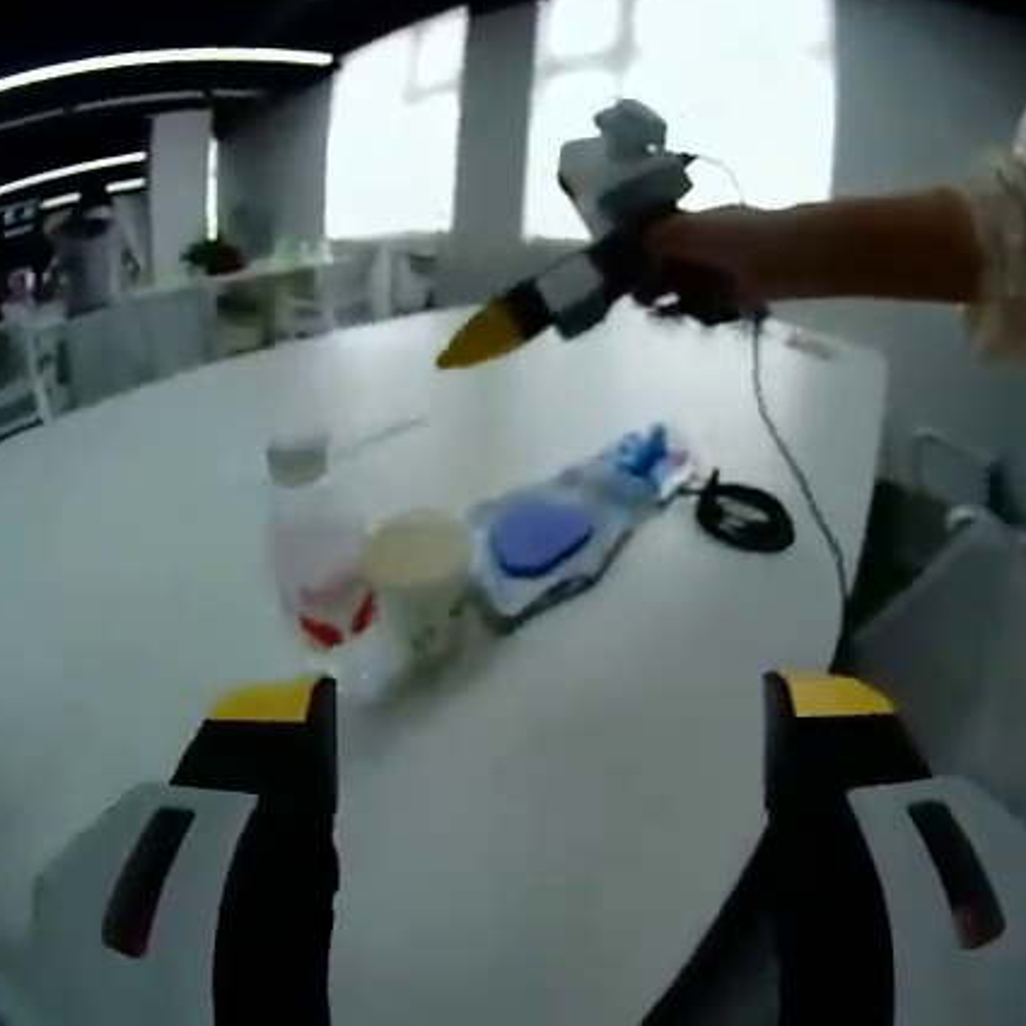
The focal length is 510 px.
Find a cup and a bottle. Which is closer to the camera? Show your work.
Cup: pixel (416, 561), depth ~ 31.1 cm
Bottle: pixel (312, 529), depth ~ 23.5 cm
Depths: 23.5 < 31.1
Closer to the camera: bottle
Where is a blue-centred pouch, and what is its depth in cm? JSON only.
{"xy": [549, 537], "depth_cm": 45.5}
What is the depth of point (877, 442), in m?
0.734
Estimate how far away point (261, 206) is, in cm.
439.3
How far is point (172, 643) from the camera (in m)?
0.307
